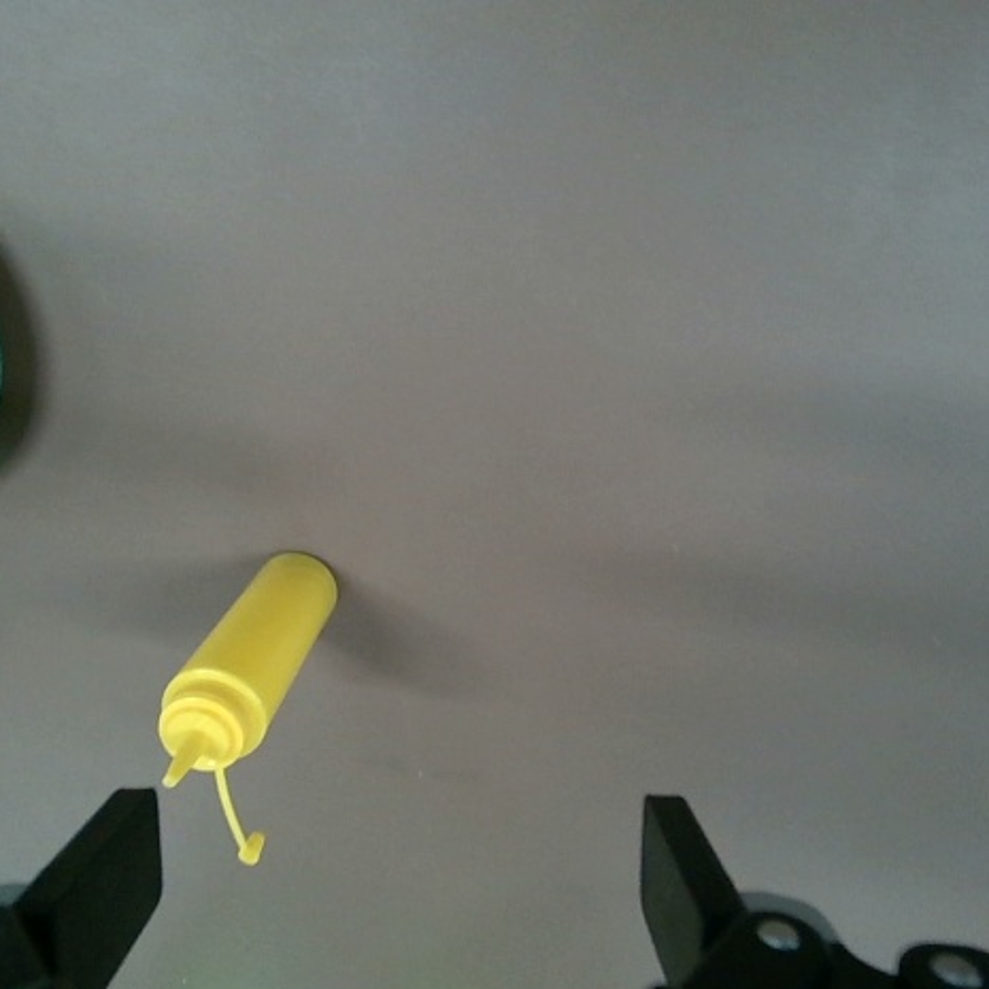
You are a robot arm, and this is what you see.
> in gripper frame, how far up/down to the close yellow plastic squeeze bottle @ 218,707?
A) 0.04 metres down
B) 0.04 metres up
A)
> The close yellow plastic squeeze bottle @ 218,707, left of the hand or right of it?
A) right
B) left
B)
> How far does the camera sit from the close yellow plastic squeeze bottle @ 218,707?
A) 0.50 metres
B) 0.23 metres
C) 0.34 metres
C)
